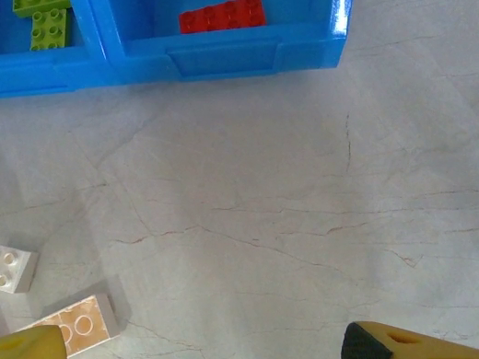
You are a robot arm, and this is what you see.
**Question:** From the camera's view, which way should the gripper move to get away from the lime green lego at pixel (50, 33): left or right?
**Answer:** right

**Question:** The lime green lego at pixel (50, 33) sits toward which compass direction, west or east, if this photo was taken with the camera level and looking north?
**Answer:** west

